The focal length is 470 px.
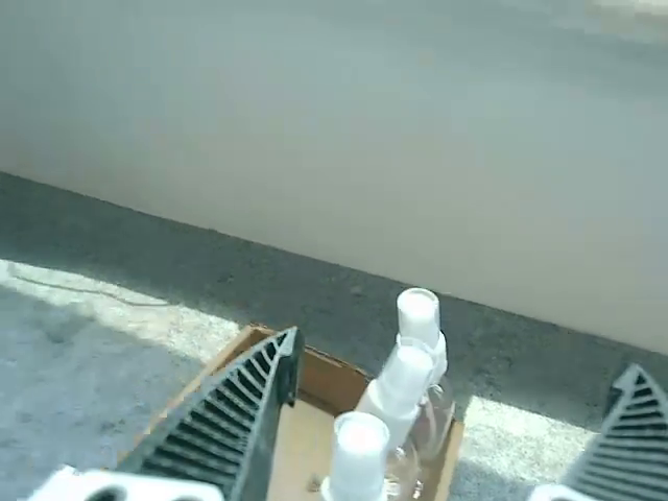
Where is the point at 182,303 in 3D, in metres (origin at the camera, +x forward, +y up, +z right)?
(0.394, -0.044, -0.137)

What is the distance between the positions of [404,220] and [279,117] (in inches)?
5.53

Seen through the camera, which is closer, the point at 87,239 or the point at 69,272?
the point at 69,272

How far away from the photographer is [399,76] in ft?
1.167

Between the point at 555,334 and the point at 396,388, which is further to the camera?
the point at 555,334

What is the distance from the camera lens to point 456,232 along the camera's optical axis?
1.345ft

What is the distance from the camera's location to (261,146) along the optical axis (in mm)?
421

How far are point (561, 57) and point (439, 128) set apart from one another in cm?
9.4

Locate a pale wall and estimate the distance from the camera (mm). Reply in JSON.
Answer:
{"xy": [418, 125], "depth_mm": 371}

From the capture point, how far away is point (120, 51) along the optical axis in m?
0.411

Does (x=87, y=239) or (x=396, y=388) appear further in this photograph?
(x=87, y=239)

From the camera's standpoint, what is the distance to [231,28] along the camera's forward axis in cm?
37.3

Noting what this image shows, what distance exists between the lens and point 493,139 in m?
0.360

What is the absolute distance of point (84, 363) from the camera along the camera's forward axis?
333 mm

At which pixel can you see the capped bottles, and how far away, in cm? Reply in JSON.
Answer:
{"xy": [402, 377], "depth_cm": 17.9}

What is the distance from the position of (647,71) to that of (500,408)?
25.1cm

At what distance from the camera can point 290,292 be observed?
42.1 cm

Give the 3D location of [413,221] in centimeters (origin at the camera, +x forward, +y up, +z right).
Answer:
(41.6, 2.6, 6.0)

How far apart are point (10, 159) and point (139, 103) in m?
0.197
